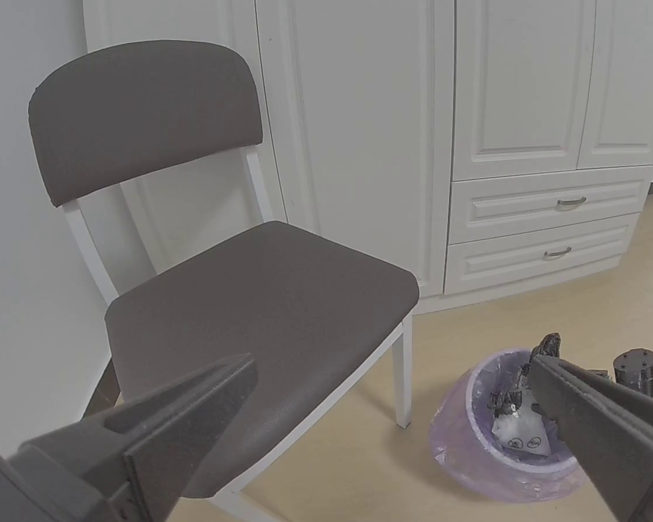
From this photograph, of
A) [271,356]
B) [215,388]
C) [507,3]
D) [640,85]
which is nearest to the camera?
[215,388]

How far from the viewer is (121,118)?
1.288 feet

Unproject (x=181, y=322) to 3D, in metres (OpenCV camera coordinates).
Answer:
(-0.199, 0.086, 0.407)

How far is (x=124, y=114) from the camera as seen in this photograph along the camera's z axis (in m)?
0.39

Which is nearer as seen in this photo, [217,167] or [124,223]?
[217,167]

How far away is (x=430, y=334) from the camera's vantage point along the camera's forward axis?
861 mm

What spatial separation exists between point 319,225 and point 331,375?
462 mm

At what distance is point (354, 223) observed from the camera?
727 mm

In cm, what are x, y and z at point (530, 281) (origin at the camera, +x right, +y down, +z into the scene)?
(67.4, 8.9, 87.1)

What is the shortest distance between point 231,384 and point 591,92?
0.93 metres

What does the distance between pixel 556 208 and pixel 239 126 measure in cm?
85.1

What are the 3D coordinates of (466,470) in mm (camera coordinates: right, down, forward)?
(203, 345, 405)

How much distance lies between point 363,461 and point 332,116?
2.424 ft

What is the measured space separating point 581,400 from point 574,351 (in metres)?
0.91

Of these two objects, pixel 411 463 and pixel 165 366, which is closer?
pixel 165 366

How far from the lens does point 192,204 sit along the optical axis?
694 millimetres

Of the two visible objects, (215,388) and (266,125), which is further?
(266,125)

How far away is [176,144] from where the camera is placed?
0.46 metres

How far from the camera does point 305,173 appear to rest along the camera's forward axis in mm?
655

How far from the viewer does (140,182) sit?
2.166 ft

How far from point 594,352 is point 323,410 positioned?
0.81 m

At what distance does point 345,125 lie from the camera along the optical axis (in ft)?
1.94

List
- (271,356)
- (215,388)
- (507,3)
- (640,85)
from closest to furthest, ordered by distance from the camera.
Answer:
(215,388) < (271,356) < (507,3) < (640,85)
